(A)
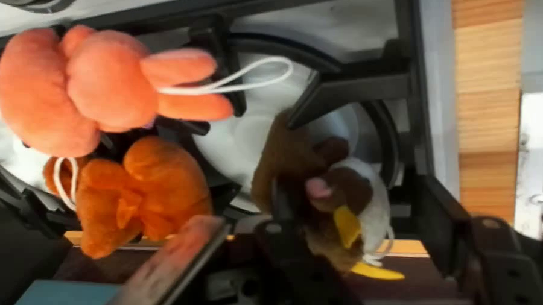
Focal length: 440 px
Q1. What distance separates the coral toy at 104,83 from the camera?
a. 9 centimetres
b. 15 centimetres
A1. b. 15 centimetres

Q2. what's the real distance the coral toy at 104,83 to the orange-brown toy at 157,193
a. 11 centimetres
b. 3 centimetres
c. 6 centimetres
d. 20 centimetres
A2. c. 6 centimetres

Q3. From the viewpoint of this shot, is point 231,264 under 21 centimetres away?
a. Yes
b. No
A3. a. Yes

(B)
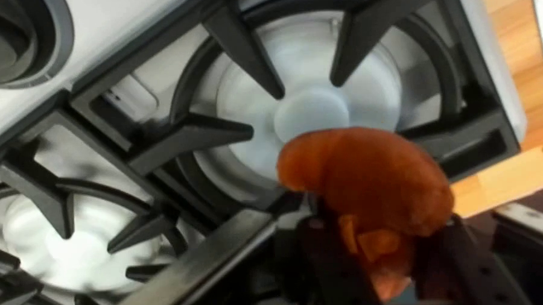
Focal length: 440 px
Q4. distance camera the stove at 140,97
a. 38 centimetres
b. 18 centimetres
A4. b. 18 centimetres

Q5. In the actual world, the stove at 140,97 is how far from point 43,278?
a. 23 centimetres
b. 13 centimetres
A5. b. 13 centimetres

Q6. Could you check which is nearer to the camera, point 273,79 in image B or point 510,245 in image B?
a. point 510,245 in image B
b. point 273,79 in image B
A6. a. point 510,245 in image B

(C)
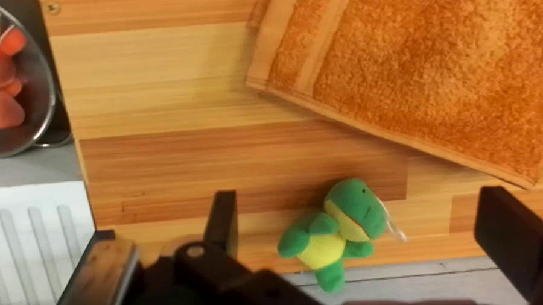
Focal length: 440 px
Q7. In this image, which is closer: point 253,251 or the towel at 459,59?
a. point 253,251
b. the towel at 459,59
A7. b. the towel at 459,59

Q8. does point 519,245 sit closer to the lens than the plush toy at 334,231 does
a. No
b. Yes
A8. b. Yes

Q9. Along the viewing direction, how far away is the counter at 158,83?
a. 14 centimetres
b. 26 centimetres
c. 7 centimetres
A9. b. 26 centimetres

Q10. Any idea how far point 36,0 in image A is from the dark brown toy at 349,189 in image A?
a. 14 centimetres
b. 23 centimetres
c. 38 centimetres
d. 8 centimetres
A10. a. 14 centimetres

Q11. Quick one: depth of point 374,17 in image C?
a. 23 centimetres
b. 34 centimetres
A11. a. 23 centimetres

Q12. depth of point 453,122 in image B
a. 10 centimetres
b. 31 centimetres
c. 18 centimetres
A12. c. 18 centimetres

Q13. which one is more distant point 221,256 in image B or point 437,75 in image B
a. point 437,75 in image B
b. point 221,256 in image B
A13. a. point 437,75 in image B

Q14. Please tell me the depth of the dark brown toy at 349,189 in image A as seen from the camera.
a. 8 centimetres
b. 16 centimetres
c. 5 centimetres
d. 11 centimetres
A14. b. 16 centimetres

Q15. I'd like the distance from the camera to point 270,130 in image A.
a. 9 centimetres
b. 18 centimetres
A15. b. 18 centimetres

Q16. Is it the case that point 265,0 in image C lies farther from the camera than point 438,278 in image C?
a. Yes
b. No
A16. b. No

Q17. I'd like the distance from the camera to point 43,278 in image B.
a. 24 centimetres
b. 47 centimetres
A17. a. 24 centimetres

